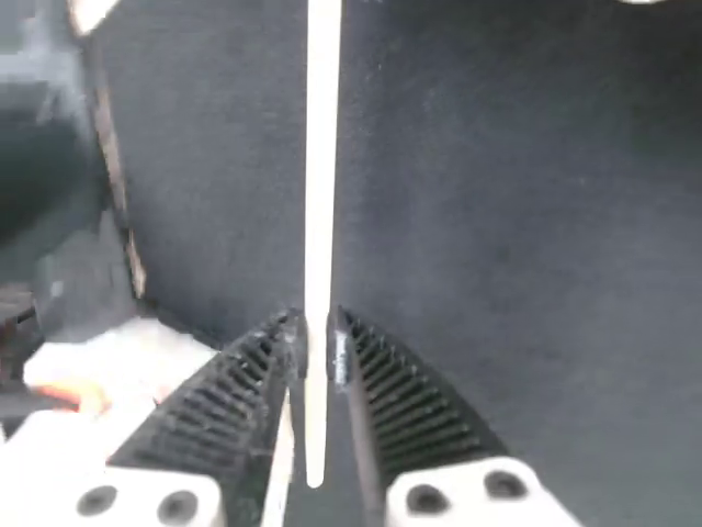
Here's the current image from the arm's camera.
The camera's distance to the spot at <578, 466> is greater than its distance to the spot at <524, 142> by 6 cm.
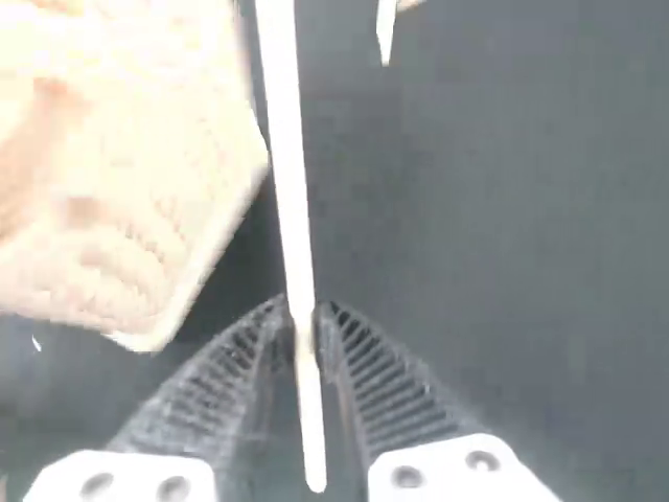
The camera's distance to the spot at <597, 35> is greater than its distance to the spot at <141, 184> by 20 cm.
